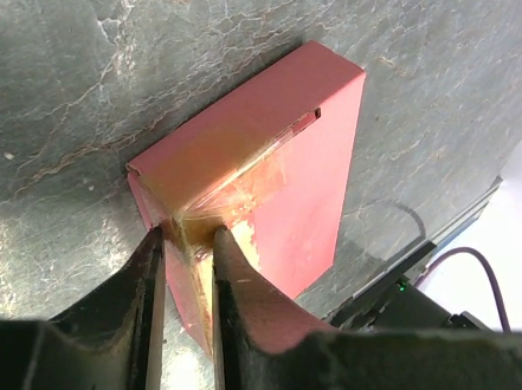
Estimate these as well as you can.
**Question:** If I wanted my jaws lined up with the box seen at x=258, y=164, how far would I slide sideways?
[a] right: 2.2 cm
[b] left: 2.2 cm
**Answer:** [a]

**Question:** Depth reading at the box?
[a] 13.8 cm
[b] 6.5 cm
[c] 29.3 cm
**Answer:** [a]

